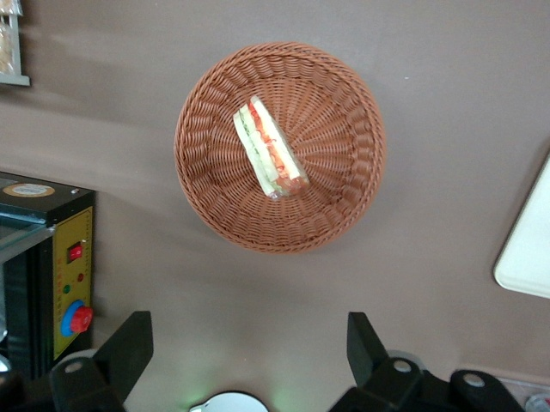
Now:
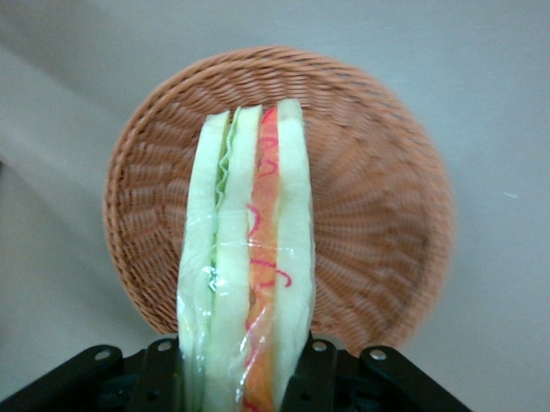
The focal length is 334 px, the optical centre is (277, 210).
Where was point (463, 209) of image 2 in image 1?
[383, 97]
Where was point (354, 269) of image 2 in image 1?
[337, 158]
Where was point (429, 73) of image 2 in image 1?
[331, 28]
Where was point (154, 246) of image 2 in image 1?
[215, 197]
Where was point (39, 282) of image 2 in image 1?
[146, 261]
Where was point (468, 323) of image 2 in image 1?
[417, 164]
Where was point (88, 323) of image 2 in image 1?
[187, 274]
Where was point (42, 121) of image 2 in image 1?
[114, 152]
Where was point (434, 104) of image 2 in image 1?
[341, 44]
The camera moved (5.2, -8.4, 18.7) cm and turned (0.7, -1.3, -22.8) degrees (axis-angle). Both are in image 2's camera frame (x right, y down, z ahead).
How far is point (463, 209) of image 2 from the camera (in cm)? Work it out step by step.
Same point in image 1: (383, 97)
Lens distortion: small
Without the rotation = (383, 97) rotated by (-0.7, 1.3, 22.8) degrees = (426, 152)
Shift in y = 152 - 209 = -57 px
Pixels from centre = 152 - 210 = -58 px
Depth = (focal length * move down - pixels from centre * move ahead) / shift = (334 * (-8.4) - (-58) * 18.7) / (-57) = (-2805.6 - (-1084.6)) / (-57) = -1721 / (-57) = 30.2 cm
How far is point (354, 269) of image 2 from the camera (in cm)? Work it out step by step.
Same point in image 1: (337, 158)
Lens distortion: small
Without the rotation = (337, 158) rotated by (-0.7, 1.3, 22.8) degrees = (359, 191)
Shift in y = 191 - 269 = -78 px
Pixels from centre = 191 - 210 = -19 px
Depth = (focal length * move down - pixels from centre * move ahead) / shift = (334 * (-8.4) - (-19) * 18.7) / (-78) = (-2805.6 - (-355.3)) / (-78) = -2450.3 / (-78) = 31.4 cm
